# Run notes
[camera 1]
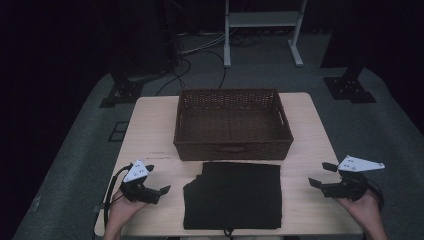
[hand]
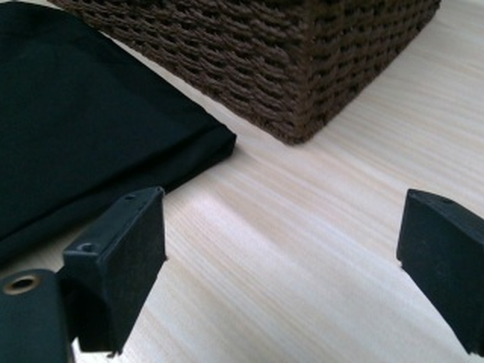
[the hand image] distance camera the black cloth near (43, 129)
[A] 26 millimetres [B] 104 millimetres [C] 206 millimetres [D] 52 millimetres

[C] 206 millimetres

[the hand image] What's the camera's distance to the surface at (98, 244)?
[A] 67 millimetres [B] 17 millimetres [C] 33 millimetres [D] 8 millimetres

[A] 67 millimetres

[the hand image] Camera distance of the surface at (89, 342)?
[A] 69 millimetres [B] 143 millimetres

[A] 69 millimetres

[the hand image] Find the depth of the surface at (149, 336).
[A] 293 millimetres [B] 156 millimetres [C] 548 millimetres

[B] 156 millimetres

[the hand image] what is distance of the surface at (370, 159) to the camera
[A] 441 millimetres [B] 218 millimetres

[B] 218 millimetres

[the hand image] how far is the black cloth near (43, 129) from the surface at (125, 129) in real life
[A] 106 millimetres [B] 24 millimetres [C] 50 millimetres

[C] 50 millimetres

